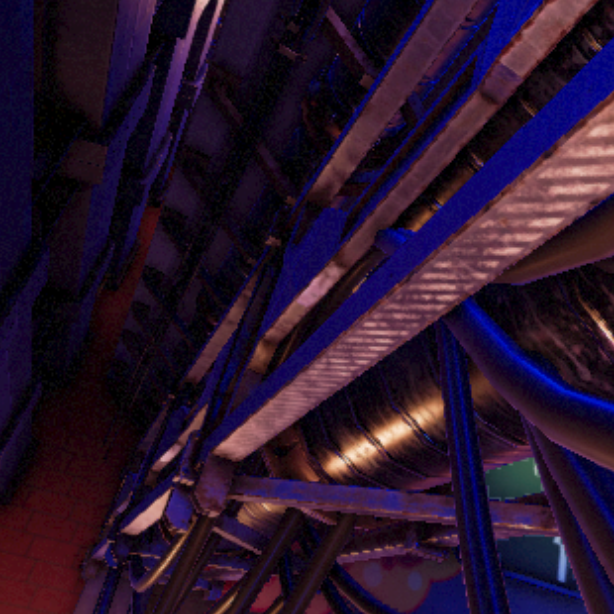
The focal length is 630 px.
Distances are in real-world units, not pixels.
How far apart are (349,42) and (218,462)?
3.60 metres

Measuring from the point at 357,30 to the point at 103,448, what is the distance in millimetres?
13998

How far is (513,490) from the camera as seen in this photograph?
17.5 metres

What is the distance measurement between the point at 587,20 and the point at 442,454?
7.76 ft

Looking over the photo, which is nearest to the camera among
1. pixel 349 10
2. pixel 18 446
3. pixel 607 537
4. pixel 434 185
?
pixel 607 537

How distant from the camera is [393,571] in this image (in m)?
16.0

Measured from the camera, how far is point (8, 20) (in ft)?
14.6

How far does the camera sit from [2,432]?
11.4 metres

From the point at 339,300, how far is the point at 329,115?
2.46 metres

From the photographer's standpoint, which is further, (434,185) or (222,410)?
(222,410)

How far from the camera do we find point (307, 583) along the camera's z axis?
4.99 m

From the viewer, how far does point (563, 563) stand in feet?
56.0

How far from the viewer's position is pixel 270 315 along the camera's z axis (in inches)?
176

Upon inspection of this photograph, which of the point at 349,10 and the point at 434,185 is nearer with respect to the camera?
the point at 434,185

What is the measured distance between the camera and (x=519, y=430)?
2965 millimetres

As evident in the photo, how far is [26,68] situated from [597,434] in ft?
16.5

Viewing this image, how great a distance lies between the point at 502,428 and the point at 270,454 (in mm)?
2324

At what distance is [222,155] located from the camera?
28.5 feet

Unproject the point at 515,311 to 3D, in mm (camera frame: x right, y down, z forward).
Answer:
(879, 23, 2533)

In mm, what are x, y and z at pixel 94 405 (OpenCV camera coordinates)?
(-5197, 2587, 17442)

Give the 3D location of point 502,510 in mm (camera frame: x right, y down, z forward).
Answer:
(1074, 1120, 3273)

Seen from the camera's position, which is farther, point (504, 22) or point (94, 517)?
point (94, 517)

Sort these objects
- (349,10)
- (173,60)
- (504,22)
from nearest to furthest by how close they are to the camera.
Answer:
(504,22)
(349,10)
(173,60)
